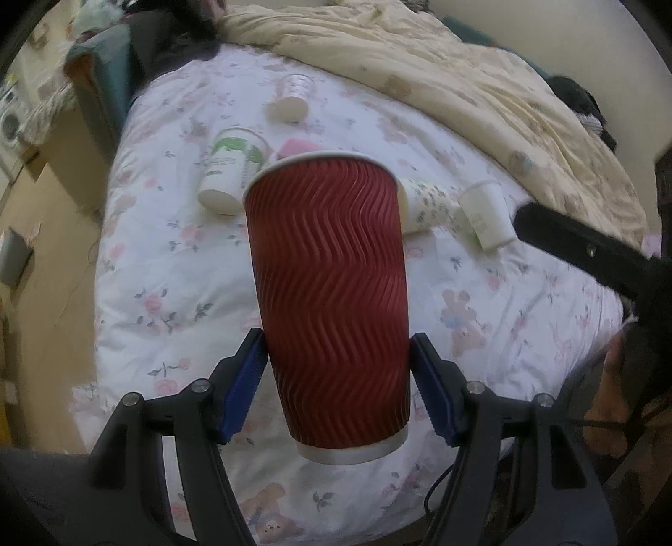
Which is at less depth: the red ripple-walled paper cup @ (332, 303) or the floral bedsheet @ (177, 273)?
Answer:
red ripple-walled paper cup
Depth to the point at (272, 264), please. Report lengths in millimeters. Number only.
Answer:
99
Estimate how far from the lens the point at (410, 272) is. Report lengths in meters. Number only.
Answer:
0.275
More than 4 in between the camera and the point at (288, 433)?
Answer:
Yep
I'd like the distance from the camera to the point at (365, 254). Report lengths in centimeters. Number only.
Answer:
9.7
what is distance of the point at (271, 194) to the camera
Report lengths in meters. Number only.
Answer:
0.099
